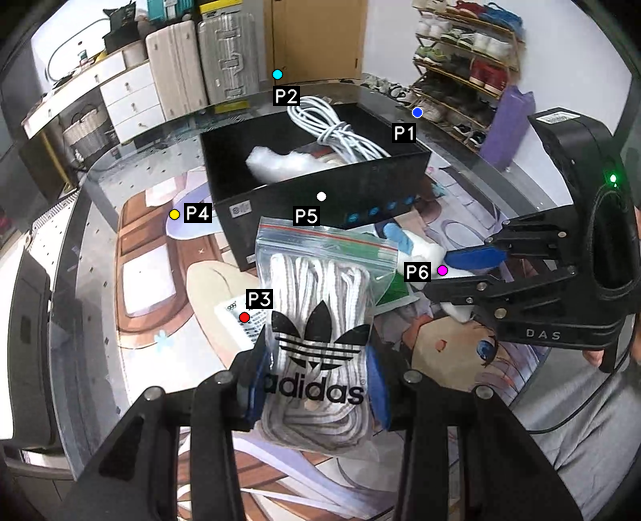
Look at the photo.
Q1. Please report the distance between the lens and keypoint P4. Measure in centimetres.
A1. 22.7

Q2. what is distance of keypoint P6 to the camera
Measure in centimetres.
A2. 17.5

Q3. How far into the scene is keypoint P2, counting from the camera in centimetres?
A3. 158.8

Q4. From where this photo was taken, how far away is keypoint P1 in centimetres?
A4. 139.0

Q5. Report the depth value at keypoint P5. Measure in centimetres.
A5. 16.5

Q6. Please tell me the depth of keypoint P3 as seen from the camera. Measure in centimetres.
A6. 17.0

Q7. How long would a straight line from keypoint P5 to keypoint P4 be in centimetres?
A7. 16.8

